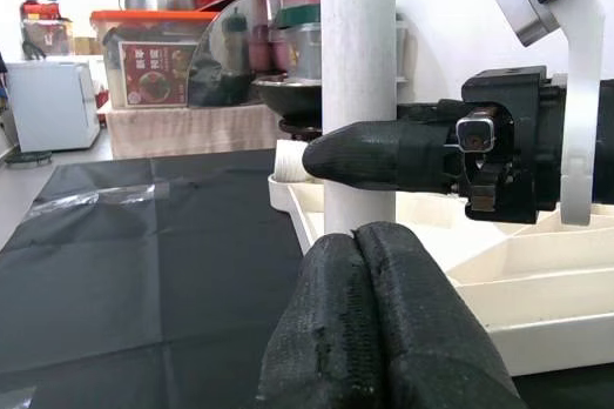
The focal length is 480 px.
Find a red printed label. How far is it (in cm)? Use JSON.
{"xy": [155, 66], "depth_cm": 121.4}
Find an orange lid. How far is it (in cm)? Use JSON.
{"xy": [129, 13], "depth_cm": 117.6}
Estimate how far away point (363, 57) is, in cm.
20.0
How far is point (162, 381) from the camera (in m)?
0.285
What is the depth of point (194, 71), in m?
1.249
